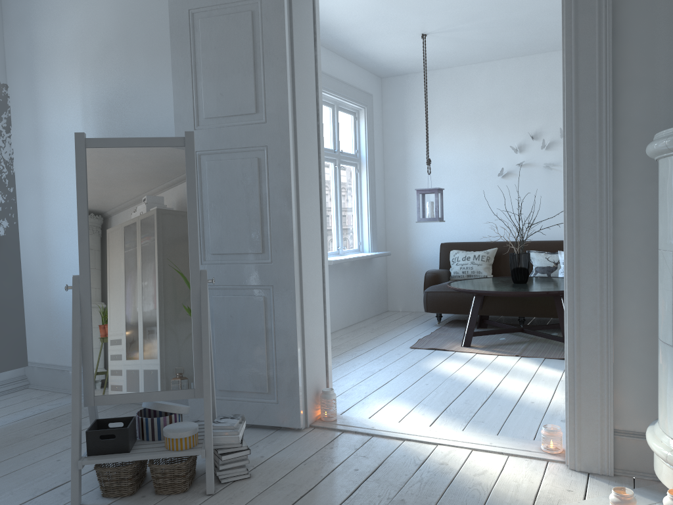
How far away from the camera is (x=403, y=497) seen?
7.46 ft

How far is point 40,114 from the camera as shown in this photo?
12.8 feet

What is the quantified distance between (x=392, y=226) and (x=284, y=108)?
13.9 feet

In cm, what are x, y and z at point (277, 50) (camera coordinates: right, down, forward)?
(-29, -107, 292)

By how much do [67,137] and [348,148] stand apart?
10.6 ft

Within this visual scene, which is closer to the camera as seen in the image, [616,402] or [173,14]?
[616,402]

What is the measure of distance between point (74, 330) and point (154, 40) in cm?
188

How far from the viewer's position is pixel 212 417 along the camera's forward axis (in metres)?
2.66

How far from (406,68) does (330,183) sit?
1.72 meters

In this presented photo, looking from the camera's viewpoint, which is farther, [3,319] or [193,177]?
[3,319]

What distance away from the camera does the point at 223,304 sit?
3122 mm

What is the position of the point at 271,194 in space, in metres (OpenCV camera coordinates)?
(-0.34, -0.35, 2.99)

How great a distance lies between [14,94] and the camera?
400 centimetres

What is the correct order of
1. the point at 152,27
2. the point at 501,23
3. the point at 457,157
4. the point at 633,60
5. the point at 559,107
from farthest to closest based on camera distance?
the point at 457,157, the point at 559,107, the point at 501,23, the point at 152,27, the point at 633,60

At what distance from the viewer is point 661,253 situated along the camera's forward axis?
2.01 m

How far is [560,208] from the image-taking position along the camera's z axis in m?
6.18

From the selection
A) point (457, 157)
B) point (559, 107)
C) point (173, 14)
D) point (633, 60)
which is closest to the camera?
point (633, 60)

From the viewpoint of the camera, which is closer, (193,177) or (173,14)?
(193,177)

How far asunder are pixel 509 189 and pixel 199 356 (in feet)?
15.8

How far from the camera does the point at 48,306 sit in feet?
13.1

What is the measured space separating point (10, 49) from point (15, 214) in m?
1.29

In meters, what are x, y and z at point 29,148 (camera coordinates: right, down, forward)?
(-2.09, -0.78, 3.97)

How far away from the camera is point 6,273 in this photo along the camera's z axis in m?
3.47
